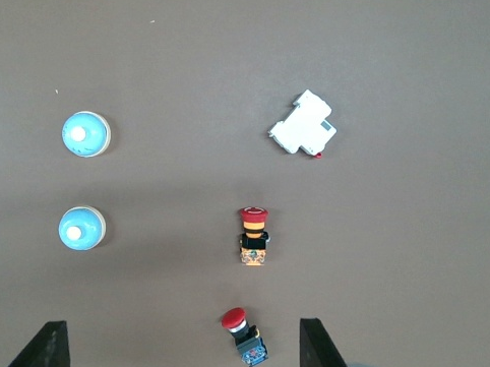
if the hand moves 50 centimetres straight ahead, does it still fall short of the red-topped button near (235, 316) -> No.
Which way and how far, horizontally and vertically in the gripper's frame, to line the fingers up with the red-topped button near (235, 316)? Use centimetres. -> Move 5.1 centimetres right and 17.7 centimetres down.
